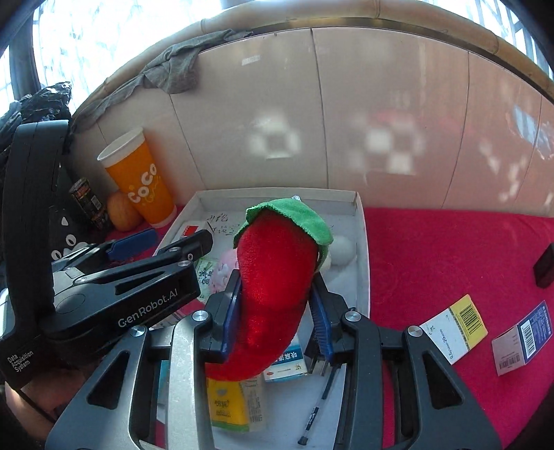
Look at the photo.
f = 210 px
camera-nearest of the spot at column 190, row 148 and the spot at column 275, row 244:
The spot at column 275, row 244.
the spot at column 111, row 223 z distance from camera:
37.5 centimetres.
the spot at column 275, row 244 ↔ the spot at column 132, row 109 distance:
33.1 centimetres.
